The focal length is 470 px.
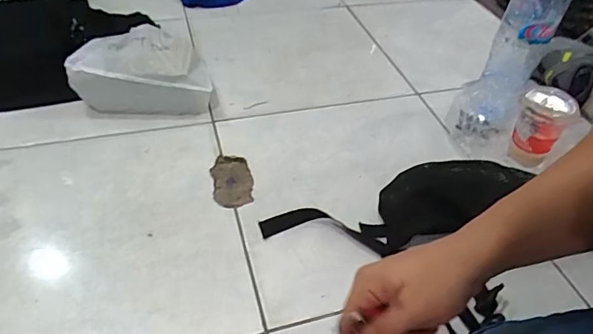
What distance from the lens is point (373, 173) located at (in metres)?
0.721

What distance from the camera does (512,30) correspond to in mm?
734

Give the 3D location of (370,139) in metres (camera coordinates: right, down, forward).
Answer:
(0.127, -0.046, 0.794)

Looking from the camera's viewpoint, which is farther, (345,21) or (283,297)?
(345,21)

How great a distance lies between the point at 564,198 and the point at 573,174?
2.3 cm

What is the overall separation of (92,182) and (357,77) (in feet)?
1.698

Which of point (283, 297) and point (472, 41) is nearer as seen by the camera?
point (283, 297)

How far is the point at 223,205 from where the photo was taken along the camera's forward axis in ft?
2.196

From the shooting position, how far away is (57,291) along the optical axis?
559mm

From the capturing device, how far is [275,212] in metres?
0.651

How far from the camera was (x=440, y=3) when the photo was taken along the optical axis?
1186 mm

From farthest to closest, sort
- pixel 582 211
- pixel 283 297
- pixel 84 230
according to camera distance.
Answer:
pixel 84 230
pixel 283 297
pixel 582 211

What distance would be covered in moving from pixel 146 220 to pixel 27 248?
0.145 meters

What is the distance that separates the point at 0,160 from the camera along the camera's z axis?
721mm

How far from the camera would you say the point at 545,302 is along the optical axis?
1.899ft

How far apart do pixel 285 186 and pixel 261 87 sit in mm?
247

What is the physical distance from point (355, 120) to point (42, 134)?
51.6 cm

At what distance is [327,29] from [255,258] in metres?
0.631

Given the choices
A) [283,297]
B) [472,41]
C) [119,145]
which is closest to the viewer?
[283,297]

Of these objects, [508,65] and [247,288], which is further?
[508,65]

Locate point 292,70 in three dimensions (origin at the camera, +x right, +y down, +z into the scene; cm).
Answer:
(-0.8, -19.1, 92.1)

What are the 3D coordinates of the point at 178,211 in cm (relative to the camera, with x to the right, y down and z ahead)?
(-16.3, 6.1, 65.2)

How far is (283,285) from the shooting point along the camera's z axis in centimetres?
57.8
